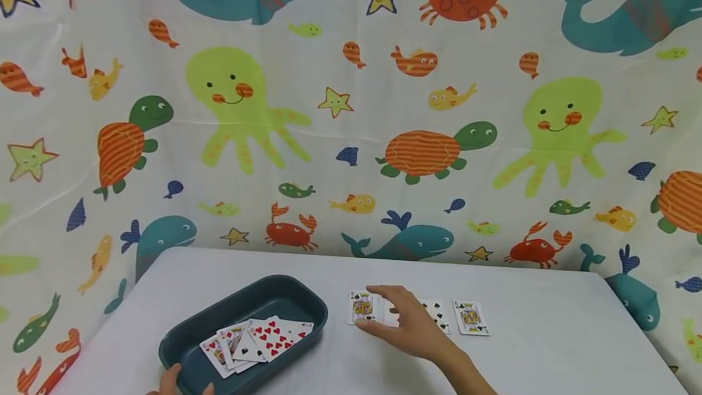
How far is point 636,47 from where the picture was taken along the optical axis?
0.565 m

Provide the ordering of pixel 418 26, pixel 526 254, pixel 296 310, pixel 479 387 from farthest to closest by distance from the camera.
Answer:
pixel 526 254 → pixel 296 310 → pixel 418 26 → pixel 479 387

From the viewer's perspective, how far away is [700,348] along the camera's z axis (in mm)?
547

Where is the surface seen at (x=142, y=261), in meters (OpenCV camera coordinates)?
(-0.450, 0.156, 0.776)

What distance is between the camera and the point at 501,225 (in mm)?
796

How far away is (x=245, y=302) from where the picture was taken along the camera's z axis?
639mm

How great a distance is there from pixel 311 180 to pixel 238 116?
20.0 centimetres

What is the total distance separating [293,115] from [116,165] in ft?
1.078

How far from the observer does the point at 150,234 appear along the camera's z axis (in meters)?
0.779

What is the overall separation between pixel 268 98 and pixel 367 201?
303 millimetres

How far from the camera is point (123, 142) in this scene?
2.152ft

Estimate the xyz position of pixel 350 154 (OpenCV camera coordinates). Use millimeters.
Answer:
(-1, -96, 713)

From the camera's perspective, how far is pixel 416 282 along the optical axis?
0.752 metres

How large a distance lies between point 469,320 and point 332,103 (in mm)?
524

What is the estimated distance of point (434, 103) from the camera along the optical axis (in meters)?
0.642

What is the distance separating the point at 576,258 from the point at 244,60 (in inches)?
35.08

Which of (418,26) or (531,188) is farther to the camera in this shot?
(531,188)

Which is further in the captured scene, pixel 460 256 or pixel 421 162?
pixel 460 256

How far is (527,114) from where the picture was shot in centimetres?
63.6

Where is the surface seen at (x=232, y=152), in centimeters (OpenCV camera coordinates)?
(-24.6, -10.3, 75.1)

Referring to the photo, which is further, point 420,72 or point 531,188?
point 531,188

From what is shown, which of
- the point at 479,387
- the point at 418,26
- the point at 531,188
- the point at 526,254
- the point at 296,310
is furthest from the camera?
the point at 526,254

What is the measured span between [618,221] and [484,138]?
1.327 feet
